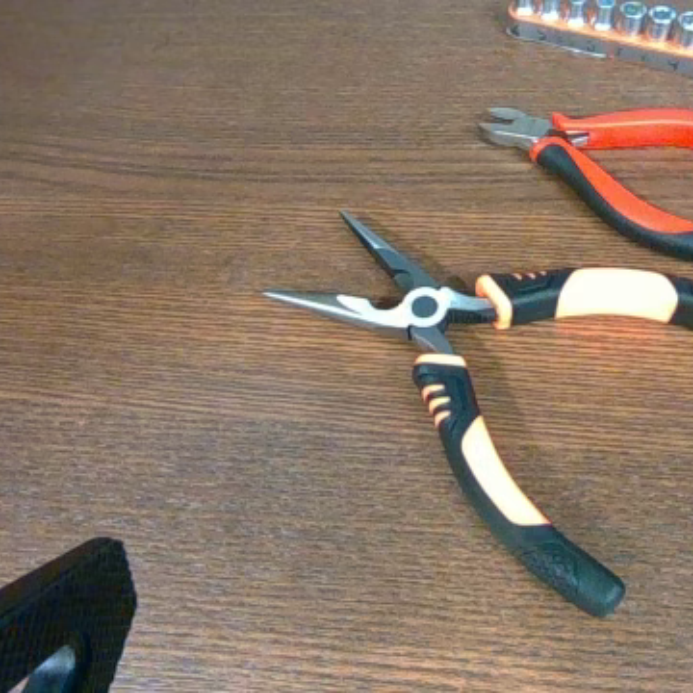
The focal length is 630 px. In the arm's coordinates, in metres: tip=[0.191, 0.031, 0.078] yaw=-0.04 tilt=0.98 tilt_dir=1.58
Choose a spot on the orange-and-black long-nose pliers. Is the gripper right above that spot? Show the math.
Orange-and-black long-nose pliers: pixel (516, 299)
Spot straight below the gripper: (451, 633)
Offset right in the picture ≈ 0.024 m
Offset up in the picture ≈ 0.100 m
Picture right, in the arm's axes = (cos(yaw), sin(yaw)) = (cos(-0.04), sin(-0.04)) = (0.999, -0.040)
Picture up, in the arm's axes = (-sin(yaw), cos(yaw)) = (0.040, 0.999)
Move = offset right · picture right + offset up · picture up = 0.024 · (0.999, -0.040) + 0.100 · (0.040, 0.999) = (0.028, 0.099) m
New position = tip + move = (0.191, 0.031) + (0.028, 0.099) = (0.219, 0.130) m
Distance to move = √(0.028² + 0.099²) = 0.103 m
Lined up (within 0.02 m)? 0.103 ≥ 0.02, so no
